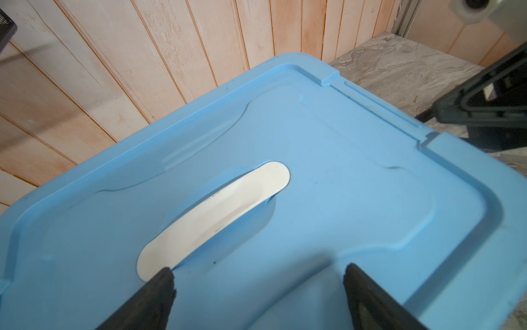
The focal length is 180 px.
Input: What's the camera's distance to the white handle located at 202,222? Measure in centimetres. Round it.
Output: 12
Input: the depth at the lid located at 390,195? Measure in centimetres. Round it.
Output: 12
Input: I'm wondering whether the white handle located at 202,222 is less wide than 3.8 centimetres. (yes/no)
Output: Yes
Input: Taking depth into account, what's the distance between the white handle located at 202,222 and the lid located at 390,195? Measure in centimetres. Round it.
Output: 12
